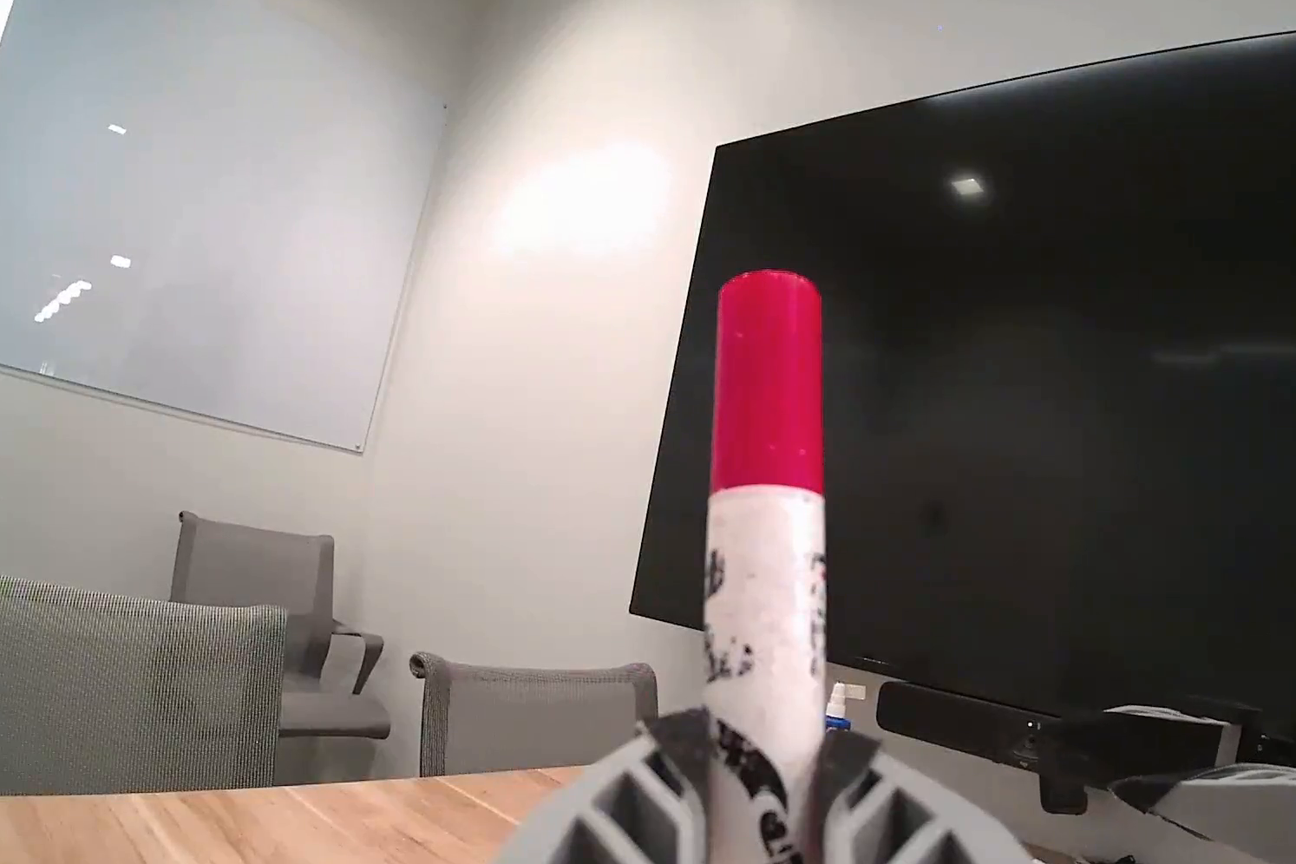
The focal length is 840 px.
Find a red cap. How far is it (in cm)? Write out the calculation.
Pixel: (765, 312)
Edge pixels: (716, 382), (821, 382)
Size in the image = 821 − 716 = 105 px
Physical size ≈ 1.5 cm
Depth = focal length × physical size / size in the image = 840 × 1.5 / 105 = 12.0 cm
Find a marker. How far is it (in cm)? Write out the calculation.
Pixel: (757, 623)
Edge pixels: (711, 735), (822, 735)
Size in the image = 822 − 711 = 111 px
Physical size ≈ 1.5 cm
Depth = focal length × physical size / size in the image = 840 × 1.5 / 111 = 11.4 cm
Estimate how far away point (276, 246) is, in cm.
230.1
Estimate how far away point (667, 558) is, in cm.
155.0
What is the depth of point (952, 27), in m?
1.529
